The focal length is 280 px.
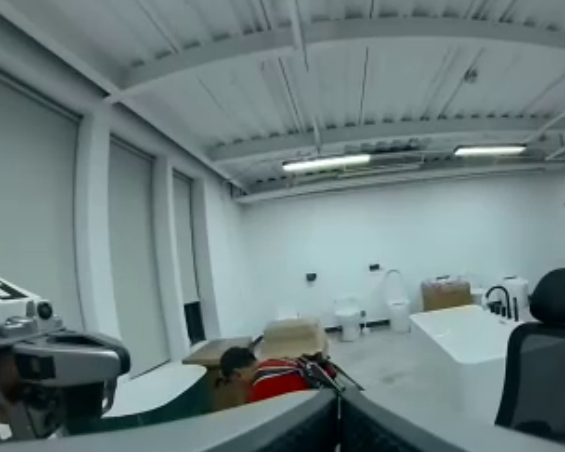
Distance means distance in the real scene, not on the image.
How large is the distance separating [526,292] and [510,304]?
110.29 inches

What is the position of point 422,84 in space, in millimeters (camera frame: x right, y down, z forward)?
(1384, -1510, 2536)

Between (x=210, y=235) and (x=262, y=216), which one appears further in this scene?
(x=262, y=216)

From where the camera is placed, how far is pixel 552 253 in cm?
367.8

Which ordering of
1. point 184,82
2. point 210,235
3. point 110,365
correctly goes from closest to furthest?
point 110,365 < point 184,82 < point 210,235

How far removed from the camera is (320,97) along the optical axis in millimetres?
2839

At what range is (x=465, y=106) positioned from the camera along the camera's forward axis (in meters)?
2.90

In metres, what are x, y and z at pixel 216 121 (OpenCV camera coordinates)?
(-0.764, -1.170, 3.169)

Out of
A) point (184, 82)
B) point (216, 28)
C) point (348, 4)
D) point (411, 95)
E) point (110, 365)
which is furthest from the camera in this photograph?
point (411, 95)

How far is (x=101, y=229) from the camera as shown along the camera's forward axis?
80.17 inches

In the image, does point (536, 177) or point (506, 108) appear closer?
point (506, 108)

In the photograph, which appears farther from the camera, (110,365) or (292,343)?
(292,343)

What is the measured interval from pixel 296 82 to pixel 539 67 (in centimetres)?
252.3

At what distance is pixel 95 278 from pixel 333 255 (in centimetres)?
357.4

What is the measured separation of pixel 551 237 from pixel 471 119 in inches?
118.20

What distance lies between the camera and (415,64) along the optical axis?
7.330 ft

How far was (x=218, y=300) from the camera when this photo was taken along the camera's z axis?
3.67 metres

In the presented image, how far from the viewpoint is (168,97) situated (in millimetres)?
2603

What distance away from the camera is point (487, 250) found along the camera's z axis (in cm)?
404.7

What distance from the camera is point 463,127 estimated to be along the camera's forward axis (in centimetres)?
311.1

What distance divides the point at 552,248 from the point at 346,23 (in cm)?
523.3

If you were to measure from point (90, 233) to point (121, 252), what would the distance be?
55.0 centimetres

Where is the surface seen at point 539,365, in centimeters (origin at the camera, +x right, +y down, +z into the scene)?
(74.1, 40.8, 54.5)
